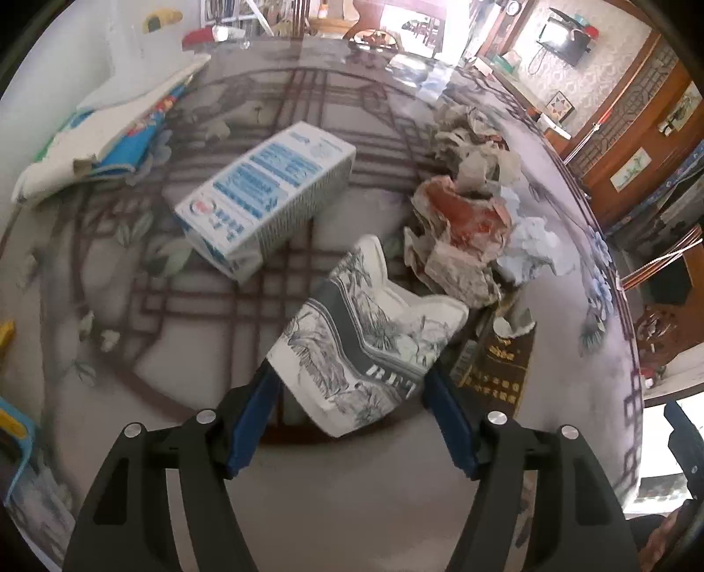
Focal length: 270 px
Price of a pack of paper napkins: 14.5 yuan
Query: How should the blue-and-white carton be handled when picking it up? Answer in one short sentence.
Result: Grip it gently by its sides so that it doesn't get crushed or spill anything left inside.
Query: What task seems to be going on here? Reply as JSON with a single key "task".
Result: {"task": "clearing litter off a table"}
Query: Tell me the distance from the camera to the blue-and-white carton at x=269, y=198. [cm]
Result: 13.2 cm
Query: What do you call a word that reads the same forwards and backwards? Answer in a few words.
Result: A palindrome
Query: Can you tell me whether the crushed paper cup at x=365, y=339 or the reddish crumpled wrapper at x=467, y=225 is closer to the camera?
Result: The crushed paper cup
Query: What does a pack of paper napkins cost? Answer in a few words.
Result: 14.5 yuan
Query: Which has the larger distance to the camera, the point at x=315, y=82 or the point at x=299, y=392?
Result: The point at x=315, y=82
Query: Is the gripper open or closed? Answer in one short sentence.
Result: The gripper is open, with its two fingers spread apart.
